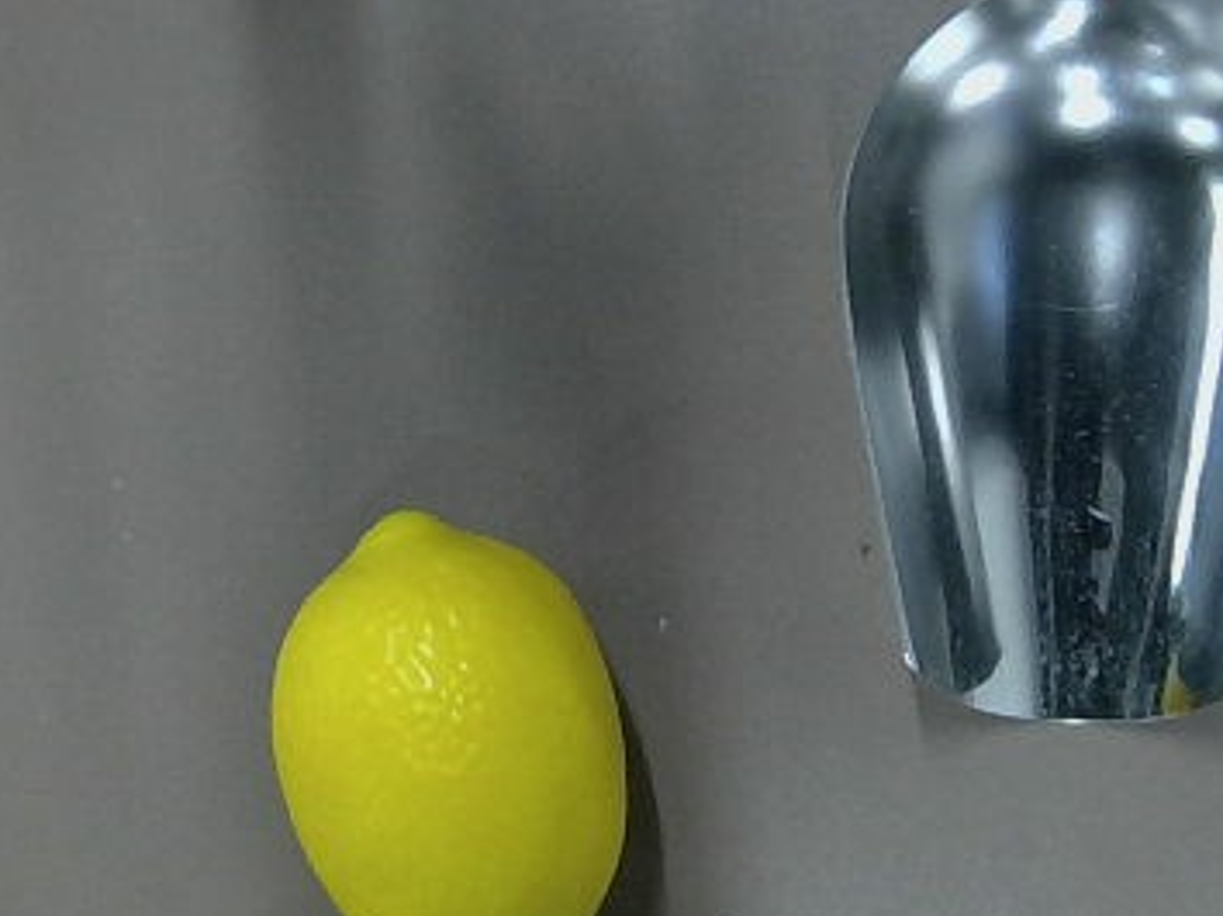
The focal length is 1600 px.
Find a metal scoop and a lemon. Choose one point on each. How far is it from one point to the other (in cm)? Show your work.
Metal scoop: at (1114, 181), depth ≈ 29.2 cm
Lemon: at (447, 706), depth ≈ 28.4 cm
Gap in the image plane ≈ 15.3 cm
Depth gap = 29.2 − 28.4 = 0.8 cm
Total distance = √(gap in the image plane² + depth gap²) = √(15.3² + 0.8²) = 15.3 cm
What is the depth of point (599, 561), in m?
0.344
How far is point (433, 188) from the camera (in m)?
0.351
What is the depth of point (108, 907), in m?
0.354
